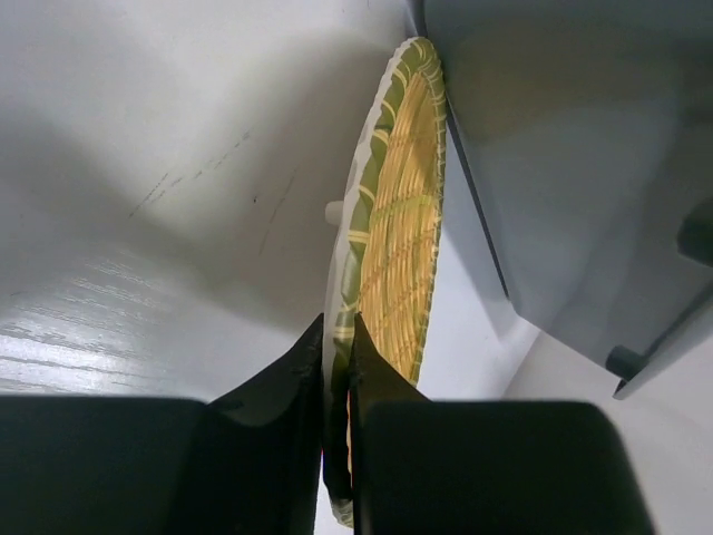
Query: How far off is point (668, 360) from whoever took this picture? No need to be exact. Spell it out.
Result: Two hundred sixty-nine millimetres.
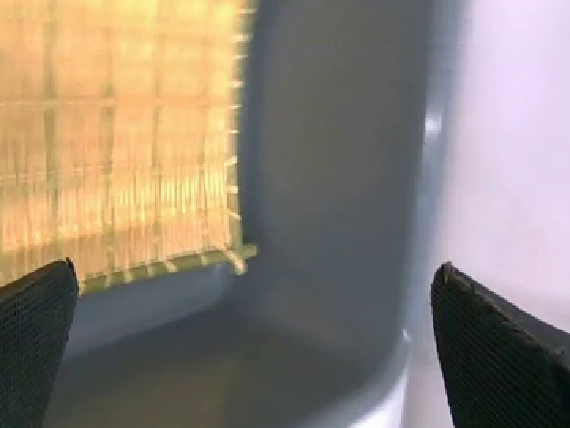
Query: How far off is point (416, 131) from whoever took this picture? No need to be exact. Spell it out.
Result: Three hundred fifty-three millimetres.
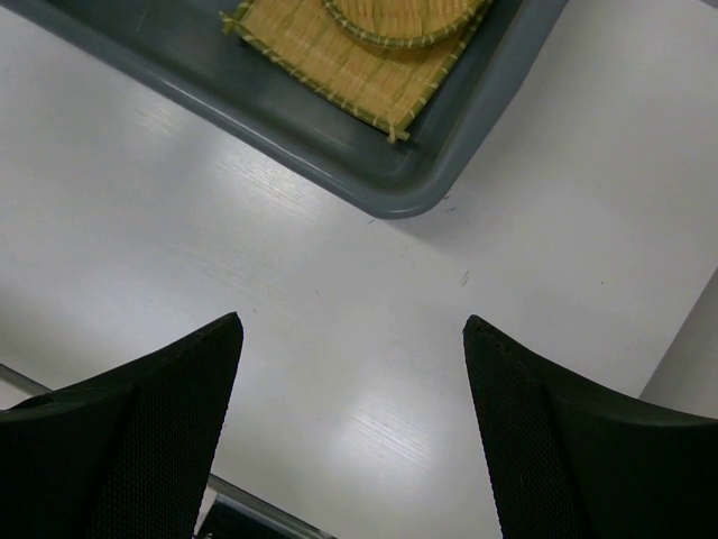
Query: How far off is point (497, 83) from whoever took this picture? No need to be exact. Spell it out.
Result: Three hundred thirteen millimetres.
